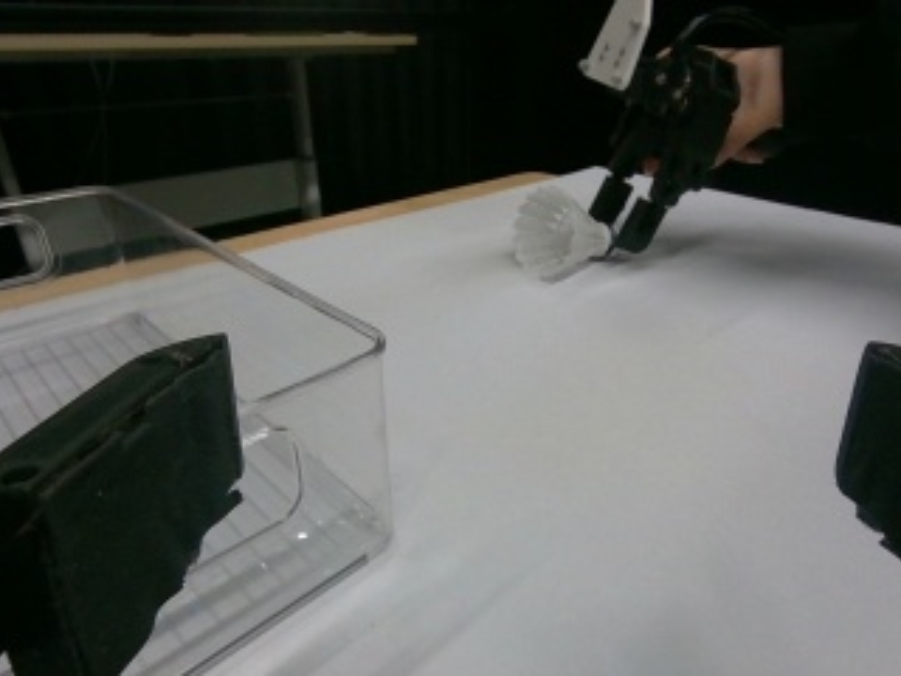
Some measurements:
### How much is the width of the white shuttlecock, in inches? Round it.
2 inches.

